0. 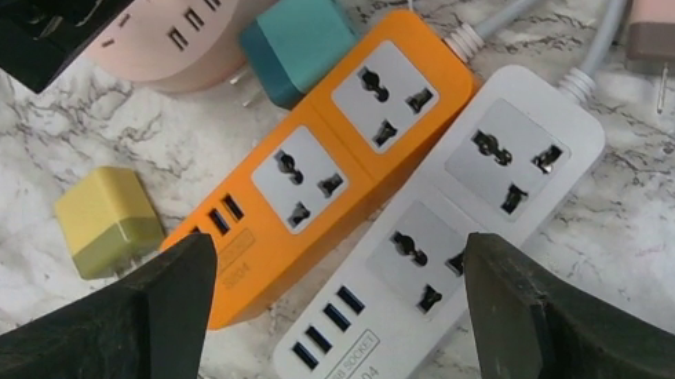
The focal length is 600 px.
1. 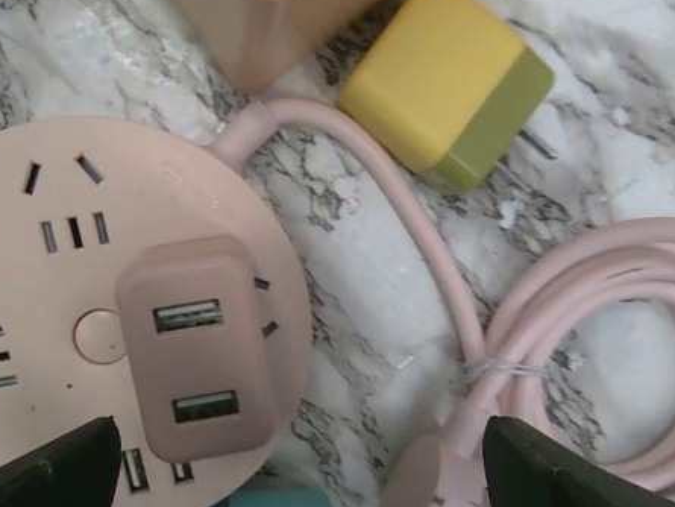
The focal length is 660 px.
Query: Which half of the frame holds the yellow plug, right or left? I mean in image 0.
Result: left
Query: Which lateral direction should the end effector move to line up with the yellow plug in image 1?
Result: right
